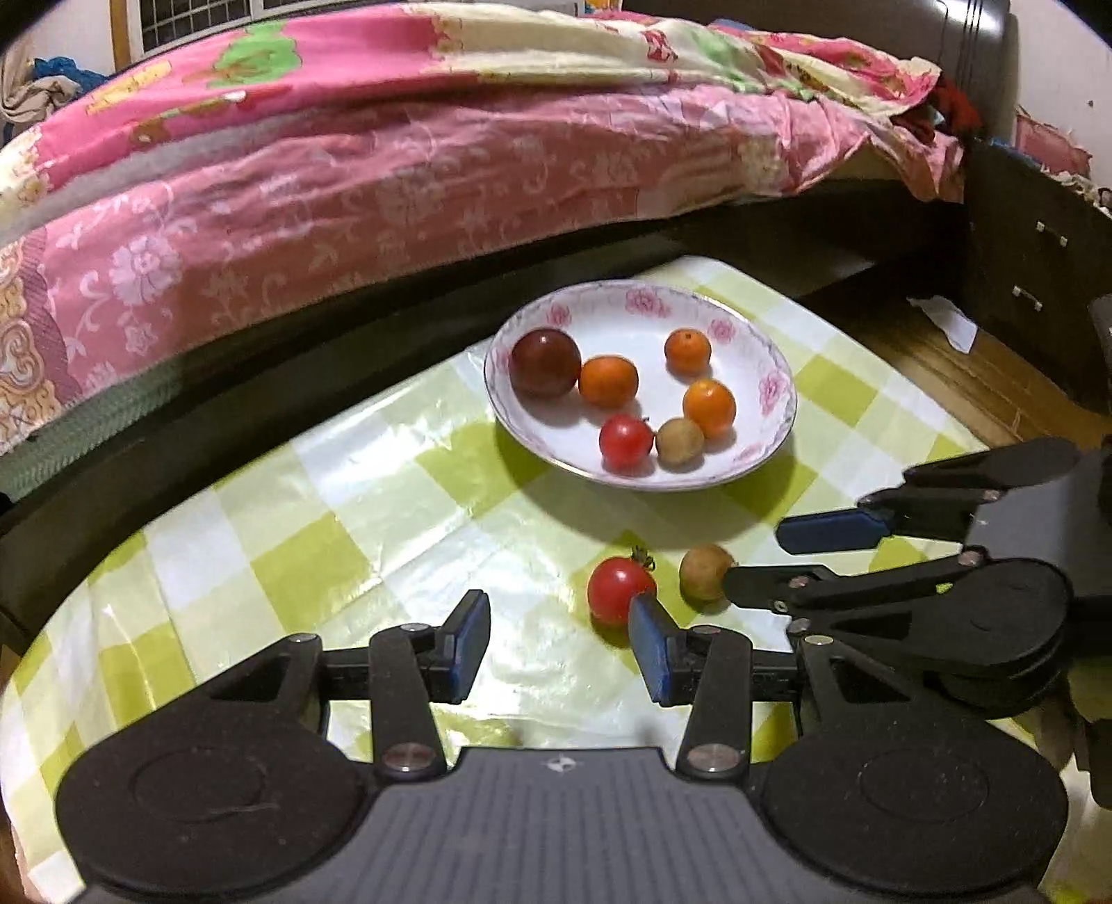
[request] Does the dark red round fruit at (546, 362) measure less than 1 in from side to side? Write 1 for yes and 0 for no.
[reply] 0
[request] Find the distance between the white plate and the camera. (in inches)
[reply] I'd say 13.9 in.
